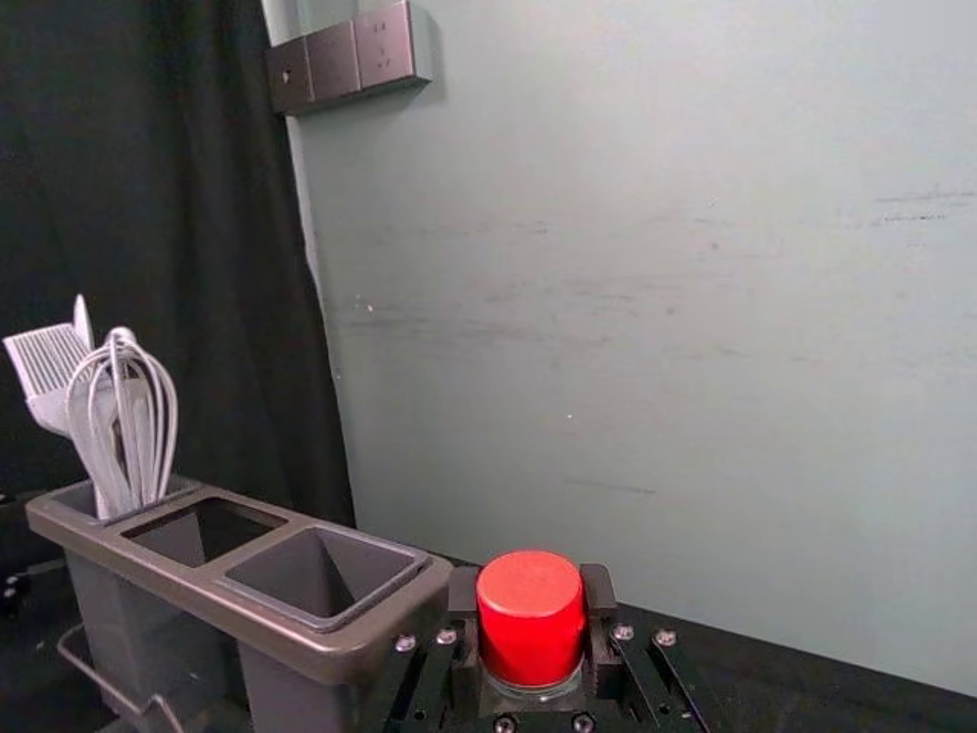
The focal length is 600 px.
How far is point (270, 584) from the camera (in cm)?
23.1
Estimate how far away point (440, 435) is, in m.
0.878
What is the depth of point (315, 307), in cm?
91.2
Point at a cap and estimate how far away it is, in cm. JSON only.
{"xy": [530, 616], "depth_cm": 13.7}
